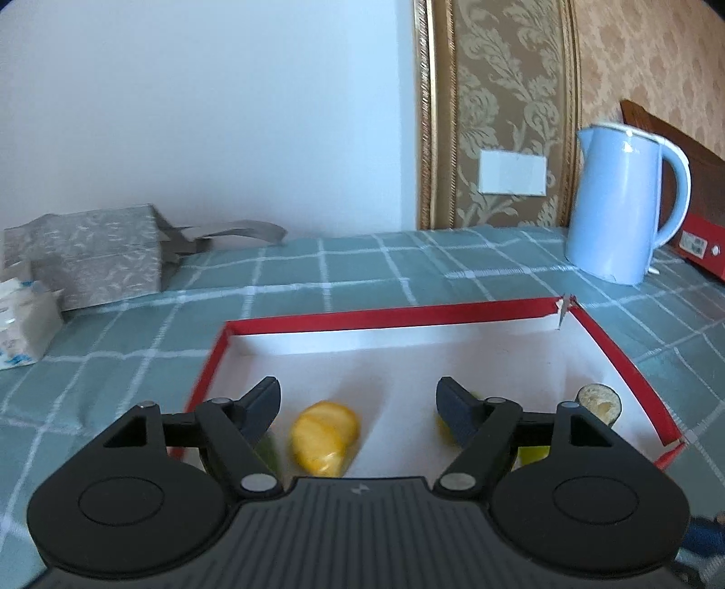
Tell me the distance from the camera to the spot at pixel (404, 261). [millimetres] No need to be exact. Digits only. 462
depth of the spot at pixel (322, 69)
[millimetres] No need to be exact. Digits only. 553
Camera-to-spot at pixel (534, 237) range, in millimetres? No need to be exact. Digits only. 549
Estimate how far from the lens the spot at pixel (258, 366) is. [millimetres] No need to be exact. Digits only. 272
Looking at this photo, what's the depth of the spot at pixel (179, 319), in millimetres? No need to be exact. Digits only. 339
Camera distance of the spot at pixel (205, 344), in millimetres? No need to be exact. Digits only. 303
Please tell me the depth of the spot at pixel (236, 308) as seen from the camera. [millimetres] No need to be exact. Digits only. 359
